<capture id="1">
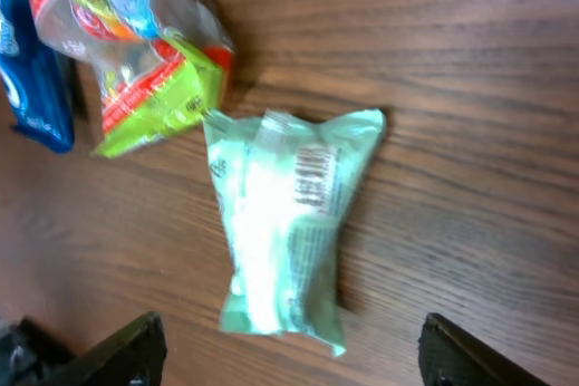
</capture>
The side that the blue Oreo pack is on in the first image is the left.
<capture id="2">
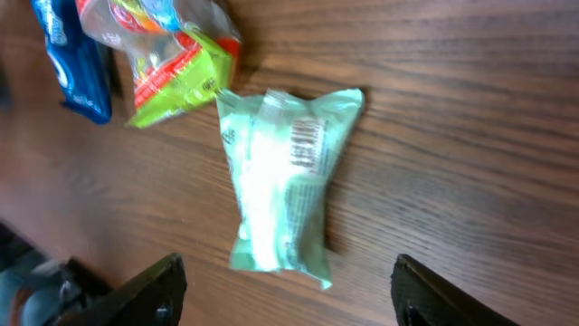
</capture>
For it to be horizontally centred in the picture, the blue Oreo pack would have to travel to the right.
